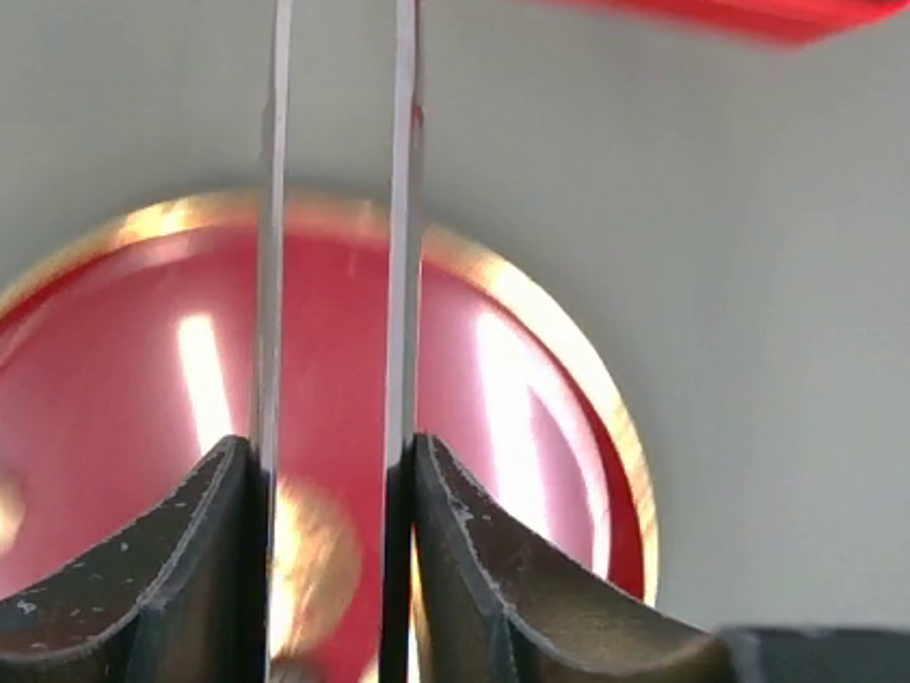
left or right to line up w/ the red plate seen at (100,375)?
The red plate seen at (100,375)? left.
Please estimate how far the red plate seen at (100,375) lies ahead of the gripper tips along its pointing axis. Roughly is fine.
Close to 0.13 m.
